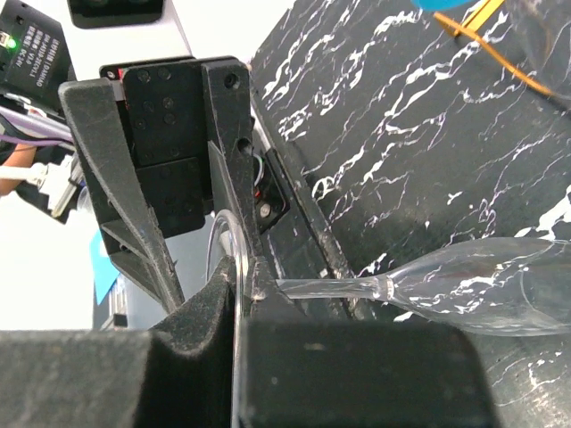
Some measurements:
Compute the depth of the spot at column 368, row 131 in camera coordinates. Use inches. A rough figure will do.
19 inches.
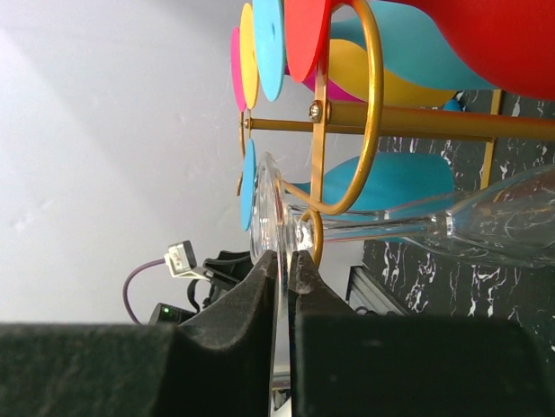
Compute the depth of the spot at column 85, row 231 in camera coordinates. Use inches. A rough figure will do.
32 inches.
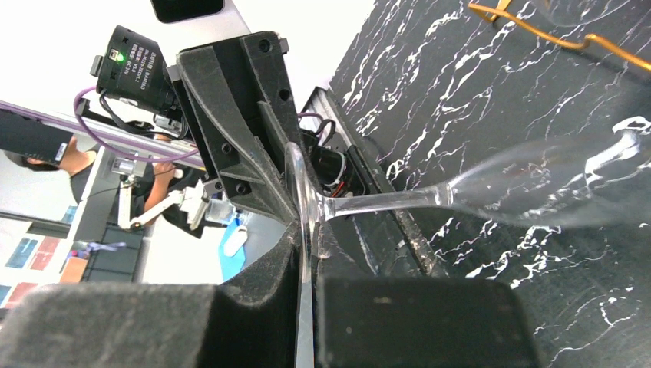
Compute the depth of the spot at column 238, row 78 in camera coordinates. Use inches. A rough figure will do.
8 inches.
